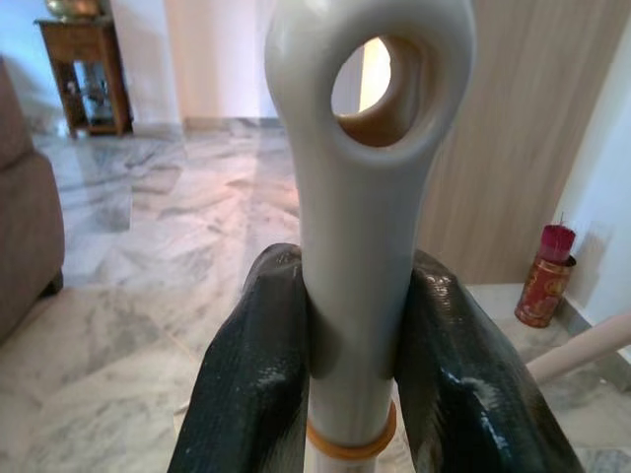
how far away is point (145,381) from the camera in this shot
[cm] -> Looks like 96.9 cm.
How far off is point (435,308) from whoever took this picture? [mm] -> Approximately 71 mm.
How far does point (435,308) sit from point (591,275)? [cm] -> Just about 124.1 cm.
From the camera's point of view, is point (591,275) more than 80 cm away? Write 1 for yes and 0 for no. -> 1
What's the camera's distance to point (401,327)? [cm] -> Around 7.9 cm.
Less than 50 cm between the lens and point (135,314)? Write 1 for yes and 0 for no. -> 0
